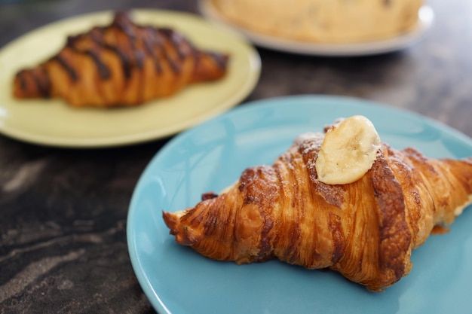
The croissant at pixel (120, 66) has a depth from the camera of 46.0 centimetres.
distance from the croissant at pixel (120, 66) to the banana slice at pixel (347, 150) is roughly 20.1 centimetres
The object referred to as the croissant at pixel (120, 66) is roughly 14.8 centimetres long.
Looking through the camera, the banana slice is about 32.2 centimetres away.
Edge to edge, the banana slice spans 2.7 centimetres.
